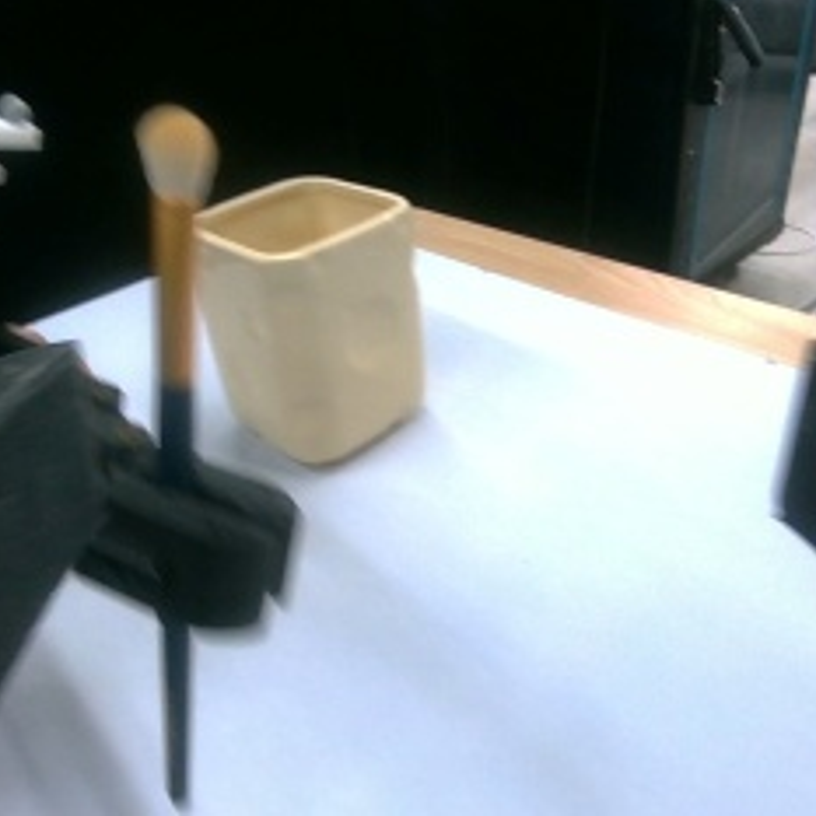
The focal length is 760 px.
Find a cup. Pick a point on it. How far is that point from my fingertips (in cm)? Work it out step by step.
Where the fingertips would meet: pixel (444, 440), depth ≈ 11.2 cm
Cup: pixel (309, 302), depth ≈ 31.0 cm
Forward = object depth − fingertip depth = 31.0 − 11.2 = 19.8 cm
Right of the fingertips ≈ -3.9 cm
Down from the fingertips ≈ -4.4 cm
Total distance = √(forward² + right² + down²) = √(19.8² + (-3.9)² + (-4.4)²) = 20.7 cm
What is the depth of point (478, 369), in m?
0.424
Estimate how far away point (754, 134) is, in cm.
173.0
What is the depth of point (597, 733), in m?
0.237
